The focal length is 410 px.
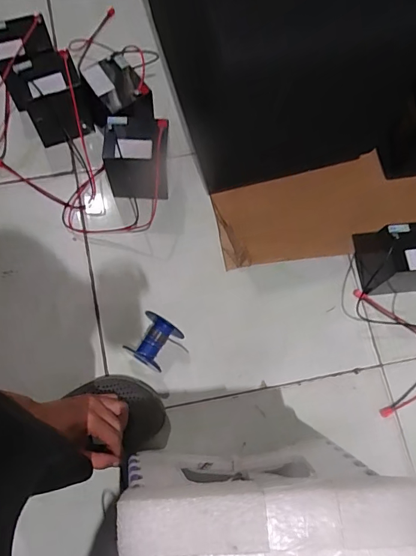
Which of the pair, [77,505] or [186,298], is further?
[186,298]

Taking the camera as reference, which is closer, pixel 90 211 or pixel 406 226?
pixel 406 226

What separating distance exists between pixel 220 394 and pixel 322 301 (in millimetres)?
210

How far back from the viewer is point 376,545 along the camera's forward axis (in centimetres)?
24.3

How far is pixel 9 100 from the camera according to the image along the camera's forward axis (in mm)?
675

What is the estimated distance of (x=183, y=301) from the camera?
0.63 m

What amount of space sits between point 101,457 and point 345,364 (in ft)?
1.20

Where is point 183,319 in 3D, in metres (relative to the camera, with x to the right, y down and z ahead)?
(-0.038, 0.064, 0.613)

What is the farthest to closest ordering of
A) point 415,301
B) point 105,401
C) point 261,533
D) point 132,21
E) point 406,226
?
point 132,21 → point 415,301 → point 406,226 → point 105,401 → point 261,533

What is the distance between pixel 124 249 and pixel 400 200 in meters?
0.44

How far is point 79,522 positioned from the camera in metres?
0.51

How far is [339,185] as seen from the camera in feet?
2.27

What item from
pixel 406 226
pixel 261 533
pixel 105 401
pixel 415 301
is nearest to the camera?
pixel 261 533

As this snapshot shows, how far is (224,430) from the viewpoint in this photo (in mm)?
567

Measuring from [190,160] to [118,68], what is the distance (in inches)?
6.40

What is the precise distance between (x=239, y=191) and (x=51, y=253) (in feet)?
1.02

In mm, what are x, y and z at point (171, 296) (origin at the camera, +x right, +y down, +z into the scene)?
(-57, 31, 630)

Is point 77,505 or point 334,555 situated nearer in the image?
point 334,555

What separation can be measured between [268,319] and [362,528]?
38.7cm

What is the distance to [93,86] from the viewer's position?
24.26 inches

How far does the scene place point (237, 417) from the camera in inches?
22.50

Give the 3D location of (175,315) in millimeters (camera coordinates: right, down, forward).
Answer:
(-48, 58, 614)

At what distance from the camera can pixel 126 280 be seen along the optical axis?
2.084 ft
